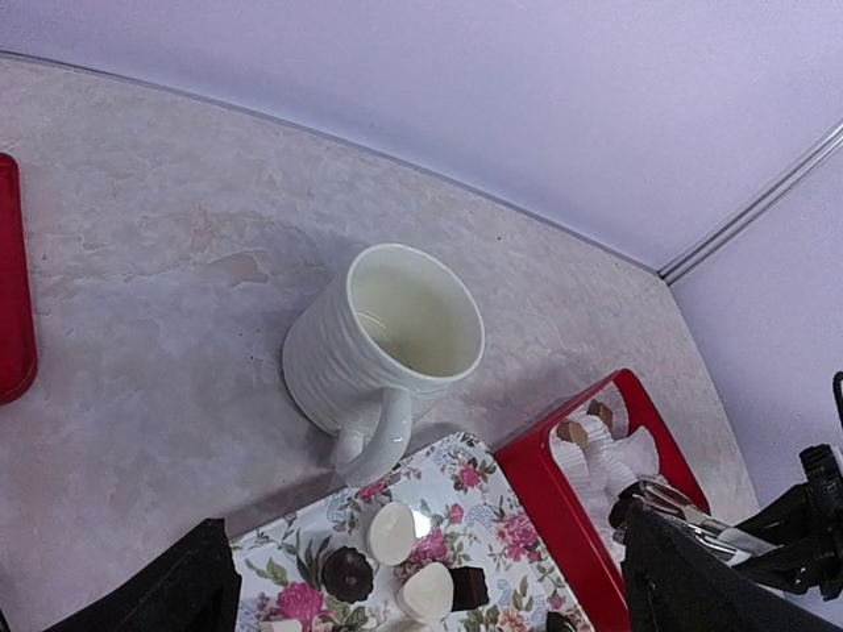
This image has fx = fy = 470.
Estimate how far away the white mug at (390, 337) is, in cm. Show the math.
Physical size ≈ 12.2 cm
Edge pixels: (318, 425), (448, 268)
Apparent size = sqrt((448 - 318)^2 + (425 - 268)^2) = 204 px
Distance from the camera = focal length * physical size / apparent size = 470 * 12.2 / 204 = 28.1 cm
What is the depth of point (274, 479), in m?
0.237
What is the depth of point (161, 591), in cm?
6.3
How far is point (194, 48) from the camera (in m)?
0.349
